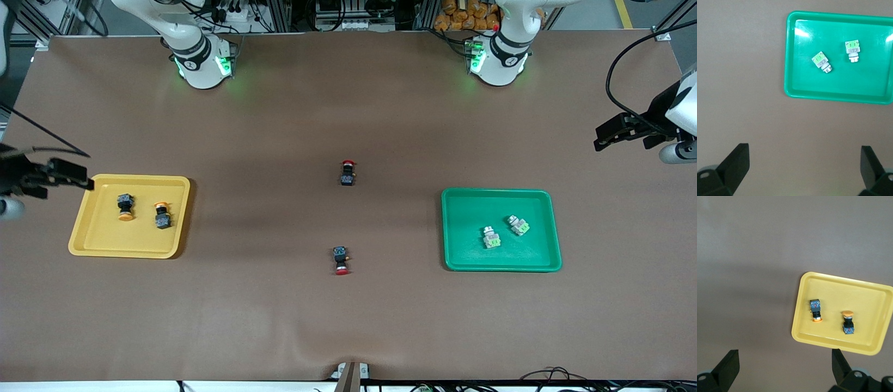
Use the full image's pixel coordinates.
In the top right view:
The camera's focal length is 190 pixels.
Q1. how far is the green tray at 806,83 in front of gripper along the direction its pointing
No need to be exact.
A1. about 44 cm

